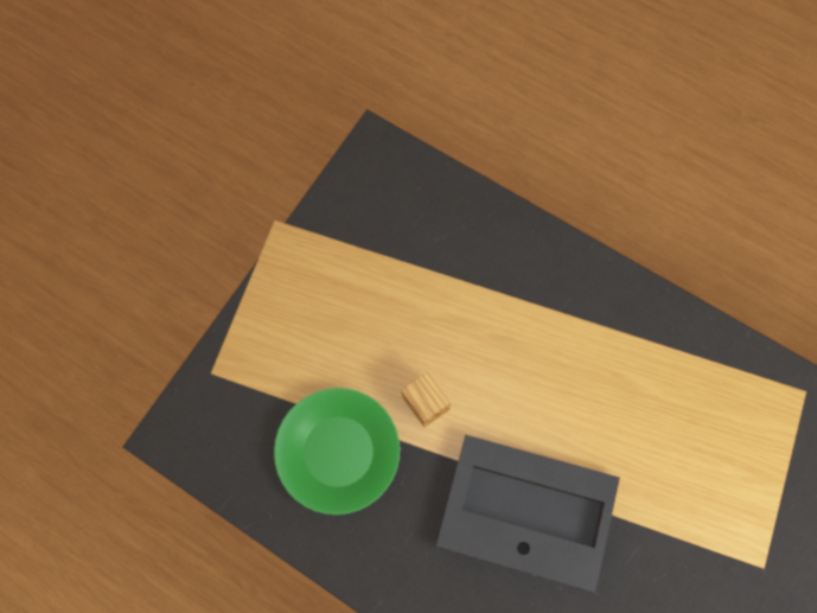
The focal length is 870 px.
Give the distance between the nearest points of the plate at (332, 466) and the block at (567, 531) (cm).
6.5

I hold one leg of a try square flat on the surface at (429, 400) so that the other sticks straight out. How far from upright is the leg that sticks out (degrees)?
0

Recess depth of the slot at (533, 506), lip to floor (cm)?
2.5

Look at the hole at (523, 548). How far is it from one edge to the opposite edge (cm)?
1.4

